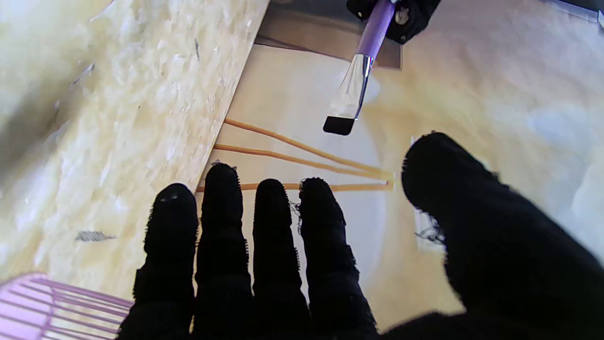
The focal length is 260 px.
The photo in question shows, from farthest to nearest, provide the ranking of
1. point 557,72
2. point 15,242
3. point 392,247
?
point 557,72
point 392,247
point 15,242

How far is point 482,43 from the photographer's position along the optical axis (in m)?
0.714

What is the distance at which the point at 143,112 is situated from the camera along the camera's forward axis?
9.31 inches

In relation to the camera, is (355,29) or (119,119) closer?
(119,119)

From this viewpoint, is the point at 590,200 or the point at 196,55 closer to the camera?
the point at 196,55

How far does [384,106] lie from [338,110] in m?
0.432

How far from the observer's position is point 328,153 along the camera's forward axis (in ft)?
1.694

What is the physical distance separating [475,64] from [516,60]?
0.141m

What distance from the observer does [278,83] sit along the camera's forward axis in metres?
0.593

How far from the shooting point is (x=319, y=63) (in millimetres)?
627

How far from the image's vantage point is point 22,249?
14.9 centimetres

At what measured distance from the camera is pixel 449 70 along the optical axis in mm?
649

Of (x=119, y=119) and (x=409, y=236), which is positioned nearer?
(x=119, y=119)

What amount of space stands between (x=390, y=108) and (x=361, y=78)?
43.1 centimetres

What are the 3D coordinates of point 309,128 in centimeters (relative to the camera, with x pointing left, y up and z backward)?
(-3.9, 8.5, -54.1)

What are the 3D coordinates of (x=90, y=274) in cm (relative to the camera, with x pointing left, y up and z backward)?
(17.5, -9.3, -22.4)

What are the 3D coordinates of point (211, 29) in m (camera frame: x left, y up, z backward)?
(0.103, 0.182, -0.337)

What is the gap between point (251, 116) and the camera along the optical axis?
0.552m

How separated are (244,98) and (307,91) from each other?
14.2 centimetres

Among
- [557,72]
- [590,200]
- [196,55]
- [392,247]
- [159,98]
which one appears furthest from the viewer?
[557,72]

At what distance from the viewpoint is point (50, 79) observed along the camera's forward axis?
5.43 inches

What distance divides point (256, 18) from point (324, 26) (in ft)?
0.721

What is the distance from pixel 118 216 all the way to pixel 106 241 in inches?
0.90
